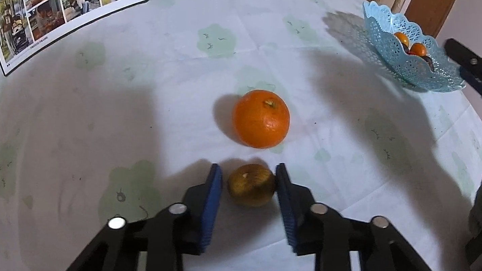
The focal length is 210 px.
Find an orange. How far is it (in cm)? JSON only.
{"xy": [260, 116], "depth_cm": 12.3}
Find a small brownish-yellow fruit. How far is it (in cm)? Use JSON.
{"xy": [251, 185], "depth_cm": 10.6}
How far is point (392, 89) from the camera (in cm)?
21.5
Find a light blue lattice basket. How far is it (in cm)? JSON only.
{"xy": [386, 46], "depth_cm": 21.2}
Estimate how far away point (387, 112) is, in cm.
18.7
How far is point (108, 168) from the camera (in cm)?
11.5
